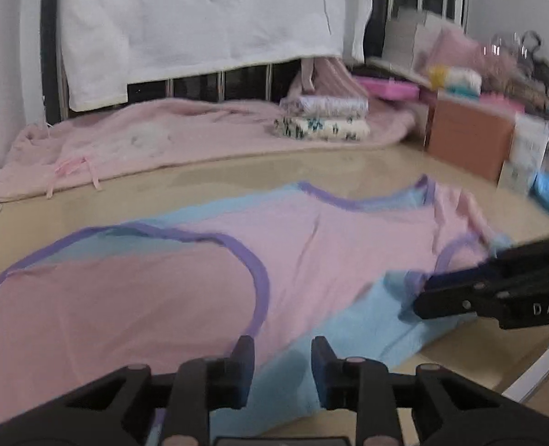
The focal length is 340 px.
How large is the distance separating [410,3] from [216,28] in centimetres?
68.3

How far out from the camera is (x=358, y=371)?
93 mm

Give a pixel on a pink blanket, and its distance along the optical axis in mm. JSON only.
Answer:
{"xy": [168, 138], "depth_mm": 565}

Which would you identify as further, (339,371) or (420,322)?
(420,322)

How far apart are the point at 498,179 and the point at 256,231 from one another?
0.504 meters

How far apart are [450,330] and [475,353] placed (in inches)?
1.07

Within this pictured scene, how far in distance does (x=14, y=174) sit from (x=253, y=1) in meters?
0.628

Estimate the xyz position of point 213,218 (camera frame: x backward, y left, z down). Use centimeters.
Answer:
(-35.1, 6.3, -0.5)

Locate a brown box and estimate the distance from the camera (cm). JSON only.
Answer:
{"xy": [471, 138], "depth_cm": 57.9}

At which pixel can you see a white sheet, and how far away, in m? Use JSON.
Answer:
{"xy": [200, 0], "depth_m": 0.655}

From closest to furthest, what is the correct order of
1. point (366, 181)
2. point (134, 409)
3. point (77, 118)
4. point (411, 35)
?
point (134, 409)
point (366, 181)
point (77, 118)
point (411, 35)

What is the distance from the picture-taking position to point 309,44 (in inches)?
29.52

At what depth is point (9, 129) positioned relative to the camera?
0.585m

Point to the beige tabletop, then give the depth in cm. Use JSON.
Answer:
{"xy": [328, 170], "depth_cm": 52.1}

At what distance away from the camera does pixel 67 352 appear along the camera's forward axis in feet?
0.599

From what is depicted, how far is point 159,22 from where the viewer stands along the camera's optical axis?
0.639 metres

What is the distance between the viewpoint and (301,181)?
0.472m

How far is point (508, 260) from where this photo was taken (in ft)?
0.654

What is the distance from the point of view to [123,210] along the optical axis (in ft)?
1.237

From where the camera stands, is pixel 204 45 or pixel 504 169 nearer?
pixel 504 169

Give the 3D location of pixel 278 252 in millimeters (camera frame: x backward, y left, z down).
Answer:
(-300, -3, 26)
